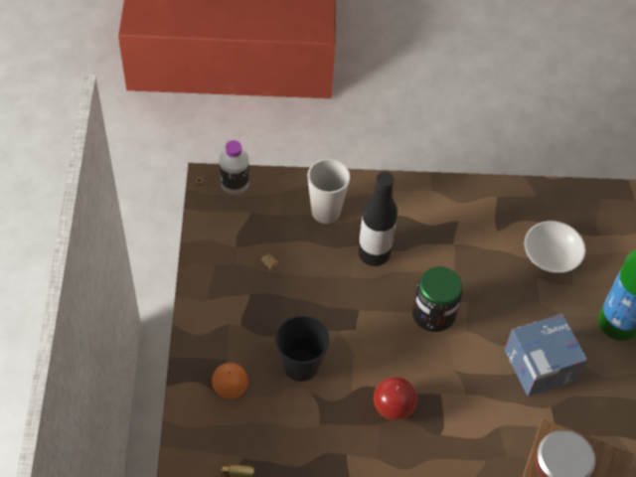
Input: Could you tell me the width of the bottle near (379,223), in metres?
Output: 0.06m.
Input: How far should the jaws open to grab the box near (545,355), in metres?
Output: 0.12m.
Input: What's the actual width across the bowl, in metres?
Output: 0.11m.
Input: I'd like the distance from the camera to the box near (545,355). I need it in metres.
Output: 1.96m.
